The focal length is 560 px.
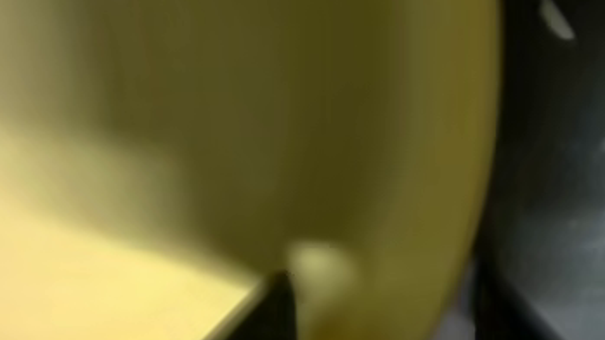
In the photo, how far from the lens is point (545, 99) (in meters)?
0.074

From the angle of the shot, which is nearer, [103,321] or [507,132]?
[507,132]

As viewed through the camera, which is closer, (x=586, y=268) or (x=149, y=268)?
(x=586, y=268)

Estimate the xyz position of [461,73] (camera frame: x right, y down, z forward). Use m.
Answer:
(0.021, -0.012, 0.070)

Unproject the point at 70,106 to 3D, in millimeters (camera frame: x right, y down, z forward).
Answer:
(-36, -10, 93)

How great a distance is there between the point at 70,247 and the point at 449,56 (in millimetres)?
77

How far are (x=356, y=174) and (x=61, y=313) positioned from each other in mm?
71

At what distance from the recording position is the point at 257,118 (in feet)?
0.274

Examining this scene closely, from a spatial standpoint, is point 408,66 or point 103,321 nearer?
point 408,66

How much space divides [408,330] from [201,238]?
38mm

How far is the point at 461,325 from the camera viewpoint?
99mm

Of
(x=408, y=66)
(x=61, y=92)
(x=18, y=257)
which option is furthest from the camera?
(x=18, y=257)

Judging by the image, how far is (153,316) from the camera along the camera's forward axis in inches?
4.45

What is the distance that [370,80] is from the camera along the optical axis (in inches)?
2.94

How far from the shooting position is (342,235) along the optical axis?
0.289ft

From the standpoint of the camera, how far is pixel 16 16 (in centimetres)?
8.7

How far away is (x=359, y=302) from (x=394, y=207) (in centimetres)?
1.8

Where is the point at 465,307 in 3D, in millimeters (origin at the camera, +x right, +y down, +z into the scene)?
(28, 24, 97)

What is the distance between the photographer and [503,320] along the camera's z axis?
0.078 m

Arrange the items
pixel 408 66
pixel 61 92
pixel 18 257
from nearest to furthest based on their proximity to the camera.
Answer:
pixel 408 66 → pixel 61 92 → pixel 18 257

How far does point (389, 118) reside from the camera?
0.250 ft

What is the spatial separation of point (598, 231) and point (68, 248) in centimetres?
9.1

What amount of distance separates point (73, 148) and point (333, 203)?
1.74 inches
